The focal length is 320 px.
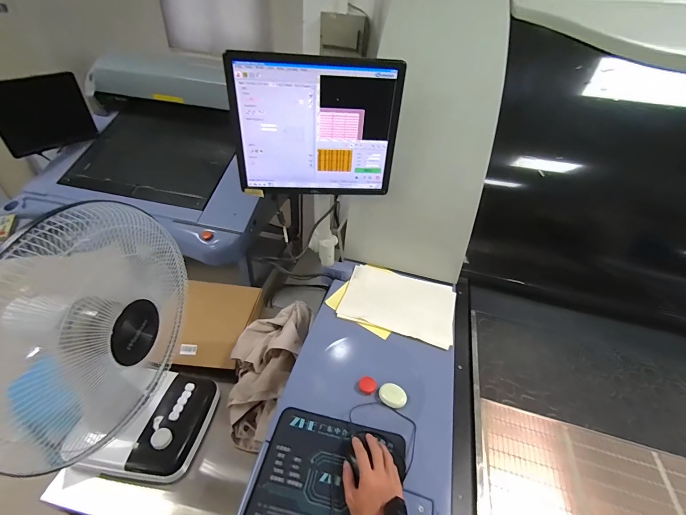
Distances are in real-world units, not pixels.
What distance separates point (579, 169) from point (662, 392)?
83.6 centimetres

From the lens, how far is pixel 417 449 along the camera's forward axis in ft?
2.108

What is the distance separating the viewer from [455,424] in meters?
0.680

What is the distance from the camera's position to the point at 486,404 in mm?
727

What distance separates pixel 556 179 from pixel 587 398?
0.900 metres

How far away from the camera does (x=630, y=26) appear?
4.293 ft

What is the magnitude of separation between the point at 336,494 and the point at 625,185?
1.409 metres

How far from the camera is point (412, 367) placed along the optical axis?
78.9 centimetres

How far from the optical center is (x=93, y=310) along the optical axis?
646 mm

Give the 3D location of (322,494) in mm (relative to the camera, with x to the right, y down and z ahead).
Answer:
(-36, 410, 564)

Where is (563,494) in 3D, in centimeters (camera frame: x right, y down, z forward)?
(42.6, 45.7, 62.6)

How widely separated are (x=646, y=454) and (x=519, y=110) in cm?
111.1

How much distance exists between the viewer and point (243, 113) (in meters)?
0.714

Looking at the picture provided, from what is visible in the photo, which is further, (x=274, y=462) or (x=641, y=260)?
(x=641, y=260)

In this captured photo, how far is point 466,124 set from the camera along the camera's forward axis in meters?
0.841

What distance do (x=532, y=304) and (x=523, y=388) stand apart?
1.489 feet

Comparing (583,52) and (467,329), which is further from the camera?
(583,52)

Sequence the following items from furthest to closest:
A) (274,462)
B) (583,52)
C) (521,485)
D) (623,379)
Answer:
(583,52) > (623,379) > (521,485) > (274,462)

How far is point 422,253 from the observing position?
100.3 centimetres

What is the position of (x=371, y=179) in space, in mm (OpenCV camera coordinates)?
(74, -199, 828)

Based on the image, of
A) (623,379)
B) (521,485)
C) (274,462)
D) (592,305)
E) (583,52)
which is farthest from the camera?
(592,305)

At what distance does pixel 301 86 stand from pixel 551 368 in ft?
2.849

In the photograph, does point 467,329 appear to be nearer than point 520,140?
Yes
